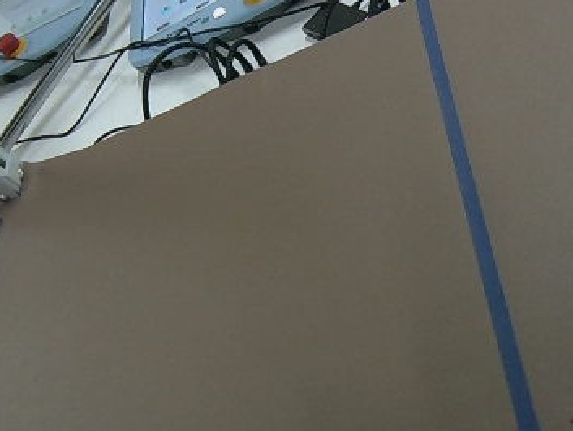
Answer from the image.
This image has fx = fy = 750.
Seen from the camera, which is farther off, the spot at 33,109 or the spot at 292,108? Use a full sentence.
From the camera's viewpoint, the farther of the spot at 33,109 and the spot at 292,108 is the spot at 33,109.
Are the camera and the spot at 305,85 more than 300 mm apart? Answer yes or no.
yes
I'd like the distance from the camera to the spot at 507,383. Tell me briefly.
The camera depth at the spot at 507,383 is 362 mm.
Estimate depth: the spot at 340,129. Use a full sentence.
Looking through the camera, the spot at 340,129 is about 520 mm away.
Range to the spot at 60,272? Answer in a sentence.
The distance between the camera and the spot at 60,272 comes out to 589 mm.
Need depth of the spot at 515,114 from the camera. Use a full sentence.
The z-distance from the camera to the spot at 515,114 is 449 mm.
